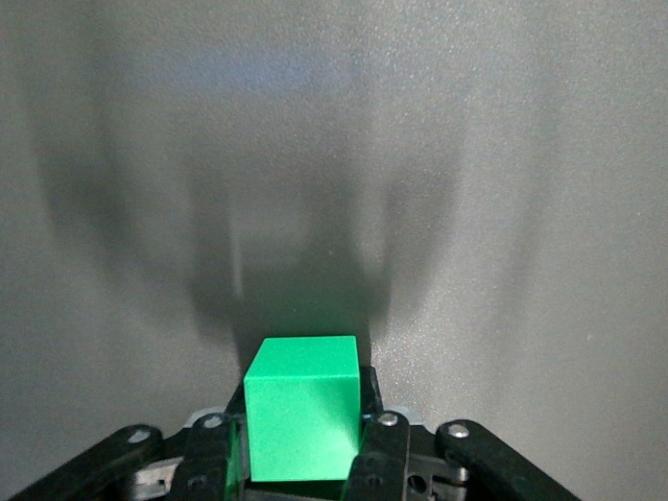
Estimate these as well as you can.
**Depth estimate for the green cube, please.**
approximately 0.120 metres

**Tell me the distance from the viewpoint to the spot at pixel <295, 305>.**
approximately 0.156 metres

